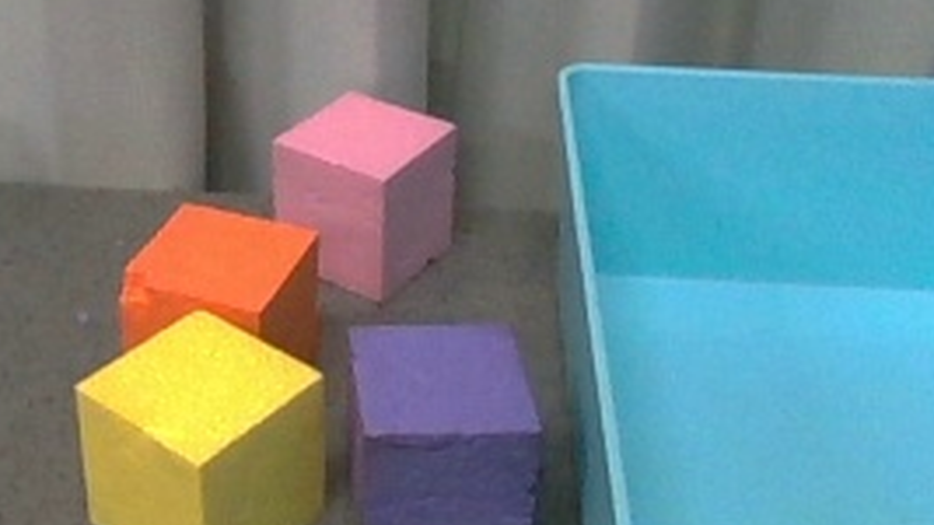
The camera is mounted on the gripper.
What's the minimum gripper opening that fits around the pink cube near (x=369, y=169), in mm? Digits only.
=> 82
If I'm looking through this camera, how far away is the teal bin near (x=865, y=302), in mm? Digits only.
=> 614
